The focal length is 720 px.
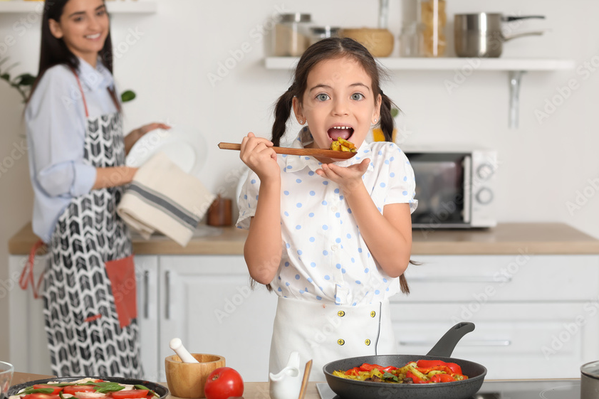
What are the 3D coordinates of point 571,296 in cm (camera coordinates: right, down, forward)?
(89, 32, 236)

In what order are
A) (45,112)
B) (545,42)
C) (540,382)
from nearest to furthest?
(540,382) < (45,112) < (545,42)

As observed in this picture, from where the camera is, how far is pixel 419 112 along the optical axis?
2769 mm

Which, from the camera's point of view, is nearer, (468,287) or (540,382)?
(540,382)

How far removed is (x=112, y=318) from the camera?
2.09 m

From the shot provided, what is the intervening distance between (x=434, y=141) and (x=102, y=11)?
4.35 feet

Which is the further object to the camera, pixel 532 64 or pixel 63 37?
pixel 532 64

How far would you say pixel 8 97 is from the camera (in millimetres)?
2648

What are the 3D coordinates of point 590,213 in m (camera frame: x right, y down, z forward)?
(1.13, 0.06, 2.83)

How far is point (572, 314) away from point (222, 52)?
1534mm

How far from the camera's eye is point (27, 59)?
8.59 ft

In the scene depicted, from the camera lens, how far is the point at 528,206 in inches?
111

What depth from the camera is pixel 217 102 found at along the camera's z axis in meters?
2.72

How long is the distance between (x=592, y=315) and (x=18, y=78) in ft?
7.01

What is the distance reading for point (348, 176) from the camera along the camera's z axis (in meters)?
1.13

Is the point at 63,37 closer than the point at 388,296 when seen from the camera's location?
No

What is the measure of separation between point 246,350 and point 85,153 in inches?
32.3

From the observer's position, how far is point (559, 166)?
2821 millimetres

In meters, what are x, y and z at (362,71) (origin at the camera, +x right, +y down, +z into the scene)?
(0.11, -0.22, 1.23)

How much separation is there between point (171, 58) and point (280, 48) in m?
0.43

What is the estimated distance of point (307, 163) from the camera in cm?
130

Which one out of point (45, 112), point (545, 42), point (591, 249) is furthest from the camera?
point (545, 42)

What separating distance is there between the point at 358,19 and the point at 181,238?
1117mm
